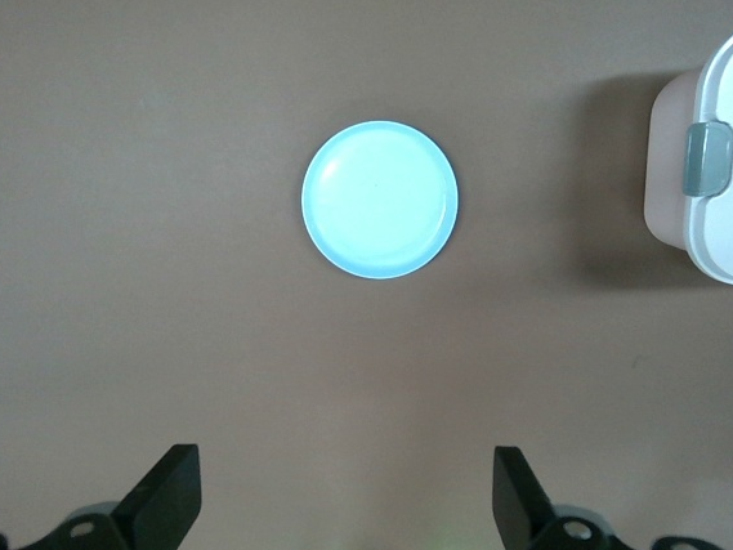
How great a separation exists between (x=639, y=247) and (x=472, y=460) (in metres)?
0.355

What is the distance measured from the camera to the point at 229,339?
655 mm

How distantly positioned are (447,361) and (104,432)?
0.481 meters

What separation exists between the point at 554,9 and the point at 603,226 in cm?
25.7

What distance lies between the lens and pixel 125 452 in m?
0.694

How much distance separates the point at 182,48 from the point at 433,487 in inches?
25.49

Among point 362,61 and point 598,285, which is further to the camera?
point 598,285

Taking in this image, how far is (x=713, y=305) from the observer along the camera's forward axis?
0.623 meters

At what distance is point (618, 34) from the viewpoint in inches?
22.26

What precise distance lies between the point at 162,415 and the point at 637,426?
2.116ft

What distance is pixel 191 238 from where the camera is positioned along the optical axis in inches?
24.85

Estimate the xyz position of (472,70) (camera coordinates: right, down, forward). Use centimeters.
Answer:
(12.3, -23.7, 58.0)

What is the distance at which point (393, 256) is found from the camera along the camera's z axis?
0.618 m

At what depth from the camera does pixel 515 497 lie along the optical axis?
0.404 ft

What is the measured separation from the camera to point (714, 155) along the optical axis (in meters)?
0.437

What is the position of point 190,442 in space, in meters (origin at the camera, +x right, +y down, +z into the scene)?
(-0.244, 0.232, 0.687)

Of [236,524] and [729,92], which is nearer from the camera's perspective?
[729,92]

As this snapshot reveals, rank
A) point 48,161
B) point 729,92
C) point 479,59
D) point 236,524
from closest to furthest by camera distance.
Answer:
point 729,92 → point 479,59 → point 48,161 → point 236,524

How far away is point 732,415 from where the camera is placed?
651mm

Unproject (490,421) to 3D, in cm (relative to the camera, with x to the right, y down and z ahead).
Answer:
(16.7, 19.8, 66.5)

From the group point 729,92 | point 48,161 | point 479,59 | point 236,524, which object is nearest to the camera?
point 729,92

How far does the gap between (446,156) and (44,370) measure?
0.599 metres
